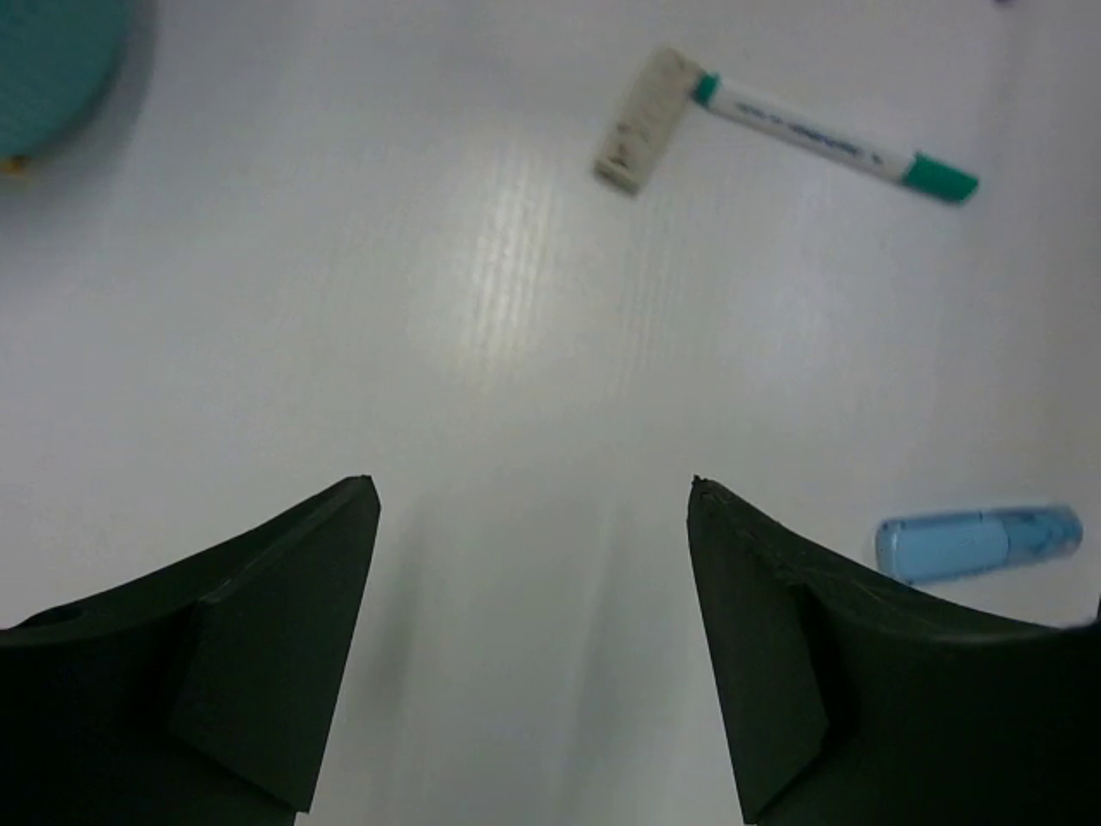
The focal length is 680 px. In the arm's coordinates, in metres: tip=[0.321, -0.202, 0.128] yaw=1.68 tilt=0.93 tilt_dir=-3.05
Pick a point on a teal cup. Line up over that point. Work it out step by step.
Teal cup: pixel (43, 67)
Going straight down, the gripper lands at: (534, 477)
Offset right in the image ≈ -0.156 m
Offset up in the image ≈ 0.135 m
Image right, in the arm's axes = (cos(yaw), sin(yaw)) = (cos(1.68), sin(1.68)) = (-0.109, 0.994)
Image up, in the arm's axes = (-sin(yaw), cos(yaw)) = (-0.994, -0.109)
Move = offset right × image right + offset up × image up = -0.156 × (-0.109, 0.994) + 0.135 × (-0.994, -0.109) = (-0.117, -0.170) m
Target = tip + move = (0.321, -0.202) + (-0.117, -0.170) = (0.204, -0.372) m
Length of the move = √((-0.117)² + (-0.170)²) = 0.206 m
Already lined up (within 0.02 m)? 0.206 ≥ 0.02, so no
